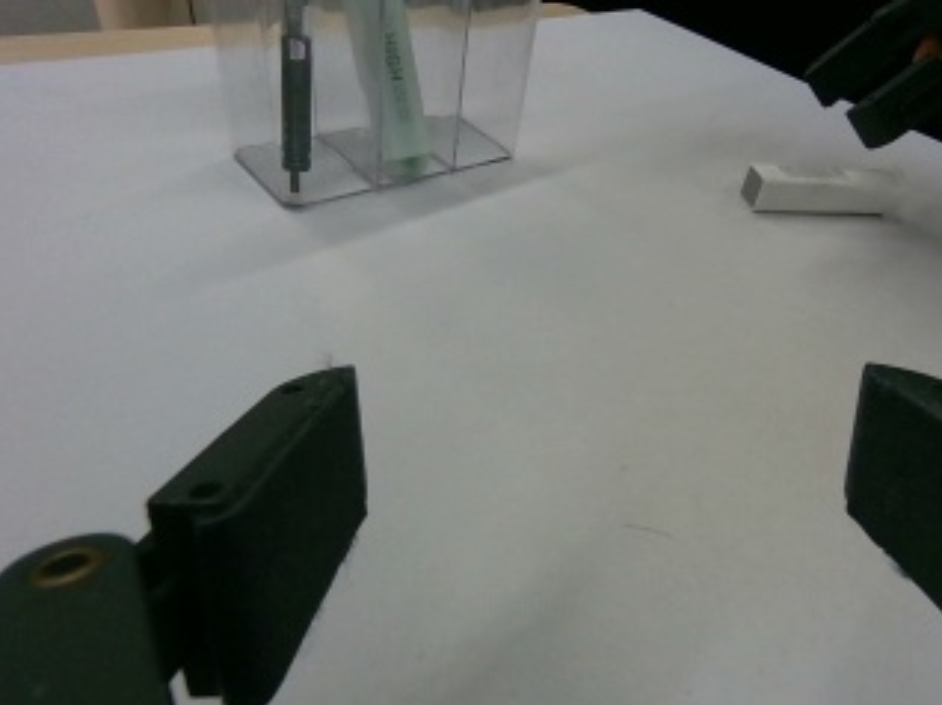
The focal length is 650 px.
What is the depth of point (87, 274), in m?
0.218
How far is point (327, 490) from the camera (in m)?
0.082
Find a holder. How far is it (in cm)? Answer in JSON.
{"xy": [374, 84], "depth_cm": 25.6}
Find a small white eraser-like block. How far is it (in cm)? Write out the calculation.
Pixel: (786, 188)
Endpoints: (742, 187), (896, 192)
Apparent span = √((896 − 742)² + (192 − 187)²) = 154 px
Actual span ≈ 8.7 cm
Distance from the camera = focal length × actual span / apparent span = 650 × 8.7 / 154 = 36.7 cm
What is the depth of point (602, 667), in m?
0.152
